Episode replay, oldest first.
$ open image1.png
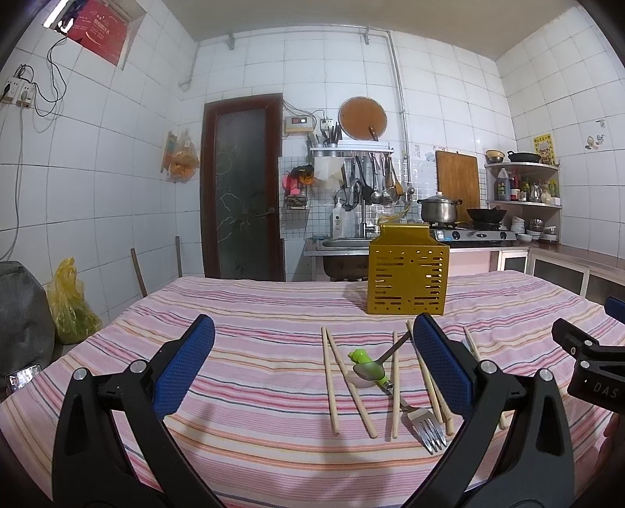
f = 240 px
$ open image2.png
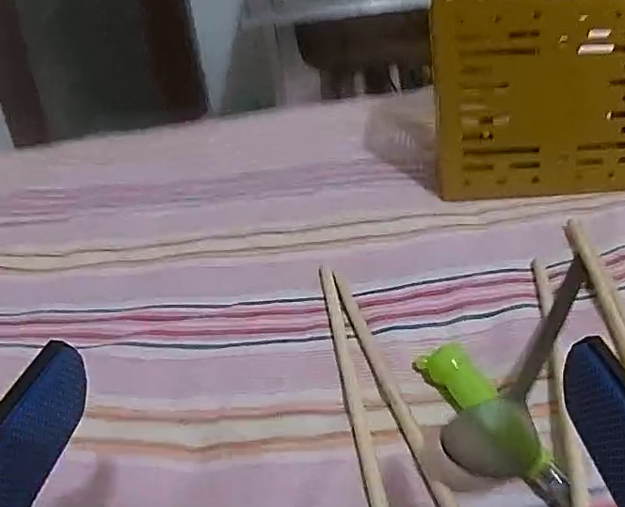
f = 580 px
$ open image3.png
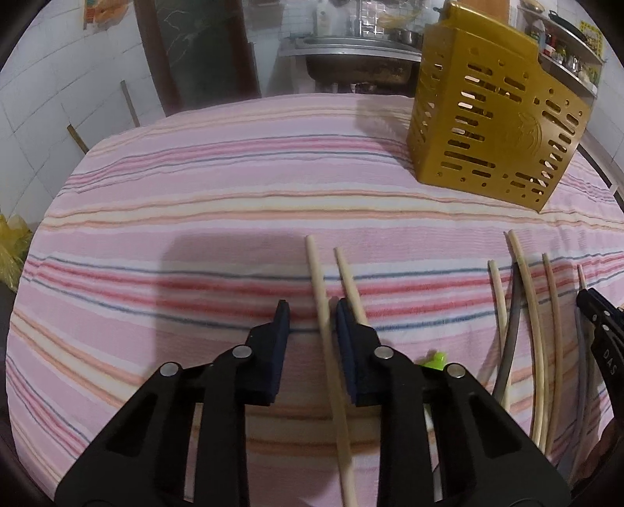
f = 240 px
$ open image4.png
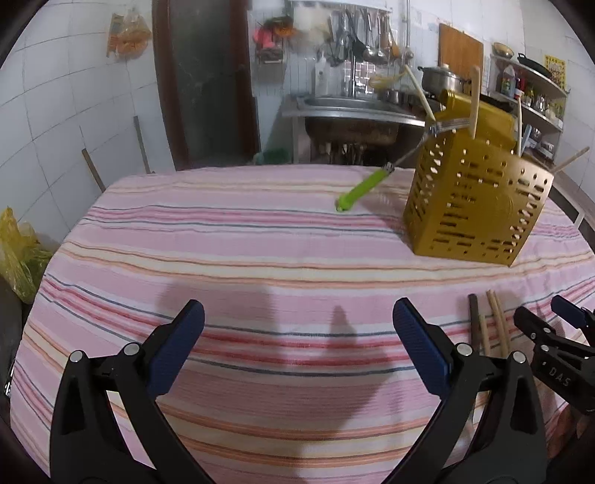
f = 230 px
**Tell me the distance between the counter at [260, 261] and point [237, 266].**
2.2 cm.

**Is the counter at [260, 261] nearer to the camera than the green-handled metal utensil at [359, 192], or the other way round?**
The counter.

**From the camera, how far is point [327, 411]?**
11.4 cm.

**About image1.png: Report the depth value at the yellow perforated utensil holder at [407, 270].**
40.7 cm.

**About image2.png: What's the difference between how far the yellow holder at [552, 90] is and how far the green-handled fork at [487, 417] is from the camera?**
12.0 cm.

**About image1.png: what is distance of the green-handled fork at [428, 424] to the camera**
15.7 cm.

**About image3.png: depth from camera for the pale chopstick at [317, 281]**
13.2 cm.

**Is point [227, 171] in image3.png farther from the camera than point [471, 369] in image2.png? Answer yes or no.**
No.

